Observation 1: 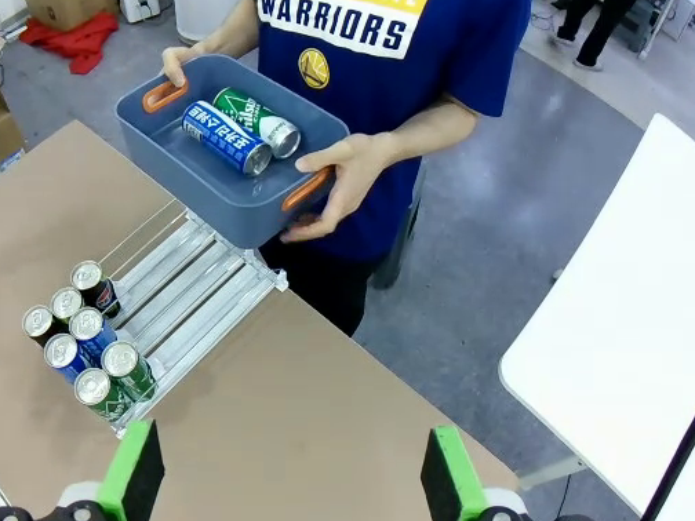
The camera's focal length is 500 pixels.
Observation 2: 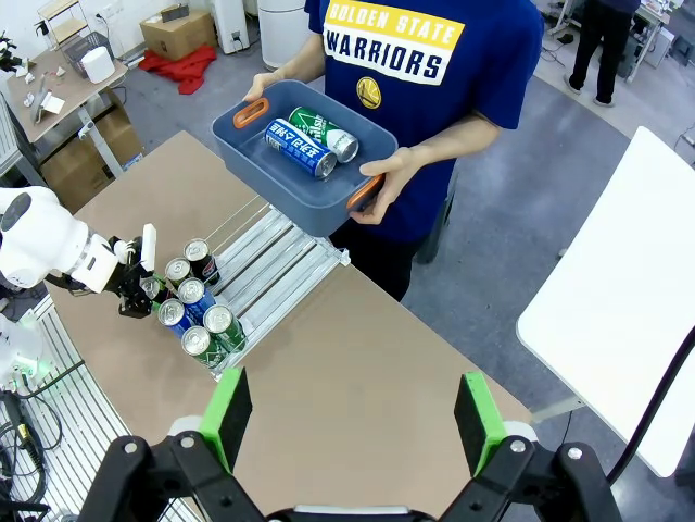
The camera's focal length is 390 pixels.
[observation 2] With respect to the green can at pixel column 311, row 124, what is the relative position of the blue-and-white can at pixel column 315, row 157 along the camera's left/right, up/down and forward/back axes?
right 0.01m, then down 0.07m, then back 0.04m
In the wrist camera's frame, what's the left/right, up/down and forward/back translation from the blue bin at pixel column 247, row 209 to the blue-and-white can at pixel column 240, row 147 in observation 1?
left 0.01m, then up 0.09m, then forward 0.07m
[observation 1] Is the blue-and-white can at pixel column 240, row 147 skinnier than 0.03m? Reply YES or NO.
NO
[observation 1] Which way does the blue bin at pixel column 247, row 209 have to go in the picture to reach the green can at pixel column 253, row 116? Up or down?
up
